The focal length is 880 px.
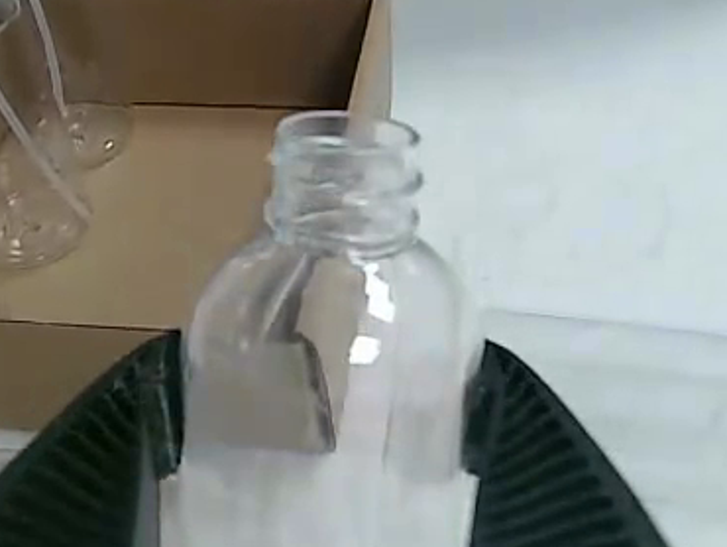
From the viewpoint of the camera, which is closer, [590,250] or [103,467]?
[103,467]

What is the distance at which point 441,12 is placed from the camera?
0.412m

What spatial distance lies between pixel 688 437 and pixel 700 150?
13.6 cm

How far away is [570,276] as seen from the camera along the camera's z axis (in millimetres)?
298

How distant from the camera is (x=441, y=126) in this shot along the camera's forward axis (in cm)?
35.3

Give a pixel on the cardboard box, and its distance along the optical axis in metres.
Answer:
[183, 52], 0.352 metres

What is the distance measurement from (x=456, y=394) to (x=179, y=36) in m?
0.261

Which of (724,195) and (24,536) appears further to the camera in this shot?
(724,195)

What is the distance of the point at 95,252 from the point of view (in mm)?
316

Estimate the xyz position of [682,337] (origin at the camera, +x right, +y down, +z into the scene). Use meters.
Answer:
(0.097, 0.019, 0.275)

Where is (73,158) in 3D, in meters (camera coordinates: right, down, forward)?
(-0.112, -0.045, 0.338)

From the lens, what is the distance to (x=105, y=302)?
300mm

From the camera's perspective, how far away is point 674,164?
1.104ft

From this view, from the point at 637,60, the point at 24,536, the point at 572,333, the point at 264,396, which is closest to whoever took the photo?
the point at 24,536

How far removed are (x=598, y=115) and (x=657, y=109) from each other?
0.024 m

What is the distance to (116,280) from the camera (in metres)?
0.306

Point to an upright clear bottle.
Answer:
(329,250)

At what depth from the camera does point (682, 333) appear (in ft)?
0.909

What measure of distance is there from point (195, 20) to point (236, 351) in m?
0.251
